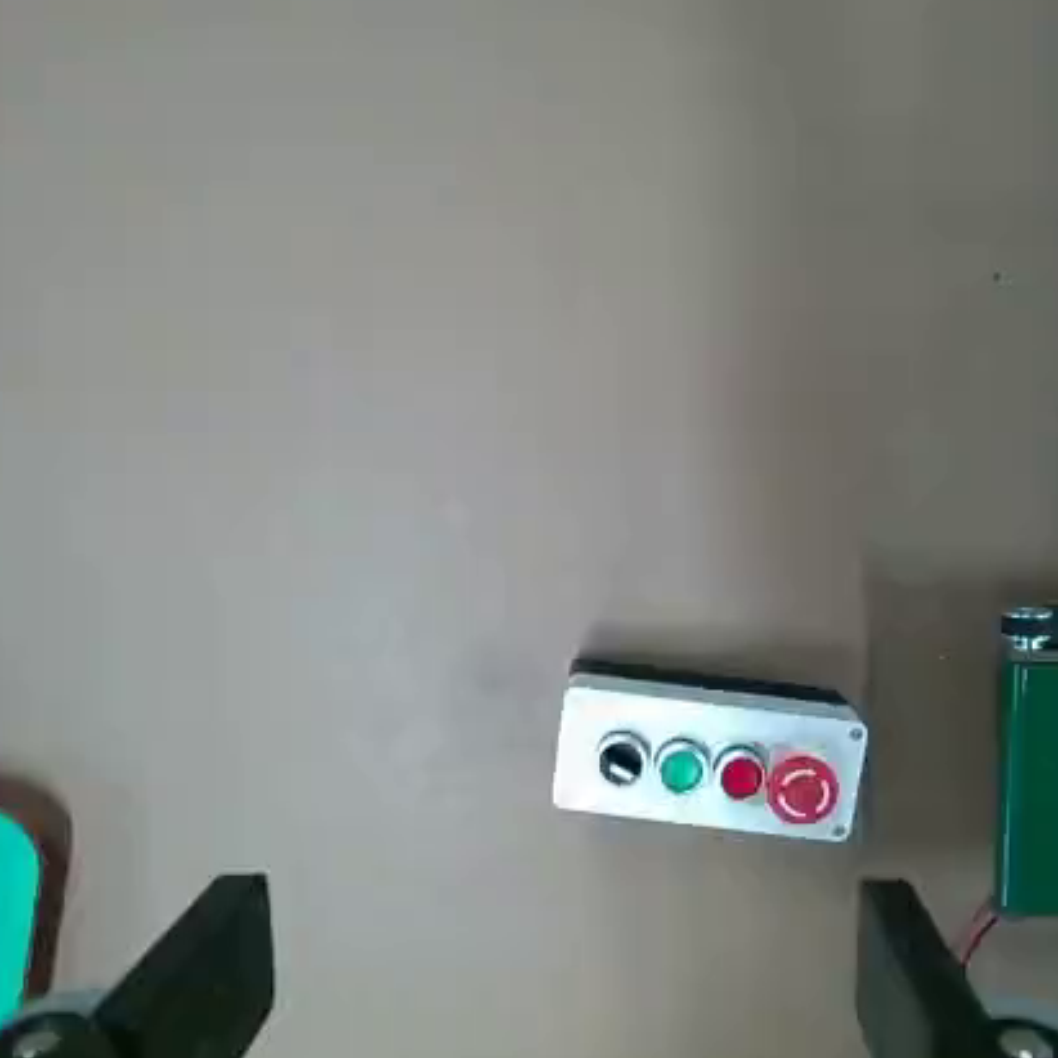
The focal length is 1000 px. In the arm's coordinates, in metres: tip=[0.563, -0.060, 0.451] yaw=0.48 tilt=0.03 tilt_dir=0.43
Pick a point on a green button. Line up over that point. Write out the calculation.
Green button: at (680, 763)
Where the gripper would land: (601, 558)
Offset right in the image ≈ 0.043 m
Offset up in the image ≈ -0.104 m
Image right, in the arm's axes = (cos(yaw), sin(yaw)) = (cos(0.48), sin(0.48)) = (0.887, 0.462)
Image up, in the arm's axes = (-sin(yaw), cos(yaw)) = (-0.462, 0.887)
Move = offset right * image right + offset up * image up = 0.043 * (0.887, 0.462) + (-0.104) * (-0.462, 0.887) = (0.086, -0.072) m
Goal = tip + move = (0.563, -0.060) + (0.086, -0.072) = (0.649, -0.132) m
Distance to move = sqrt(0.086^2 + (-0.072)^2) = 0.112 m
Already lined up (within 0.02 m)? 0.112 >= 0.02, so no
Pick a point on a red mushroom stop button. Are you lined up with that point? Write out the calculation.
Red mushroom stop button: at (801, 786)
Where the gripper would land: (601, 558)
Offset right in the image ≈ 0.108 m
Offset up in the image ≈ -0.116 m
Image right, in the arm's axes = (cos(yaw), sin(yaw)) = (cos(0.48), sin(0.48)) = (0.887, 0.462)
Image up, in the arm's axes = (-sin(yaw), cos(yaw)) = (-0.462, 0.887)
Move = offset right * image right + offset up * image up = 0.108 * (0.887, 0.462) + (-0.116) * (-0.462, 0.887) = (0.149, -0.053) m
Goal = tip + move = (0.563, -0.060) + (0.149, -0.053) = (0.712, -0.113) m
Distance to move = sqrt(0.149^2 + (-0.053)^2) = 0.158 m
Lined up (within 0.02 m)? 0.158 >= 0.02, so no
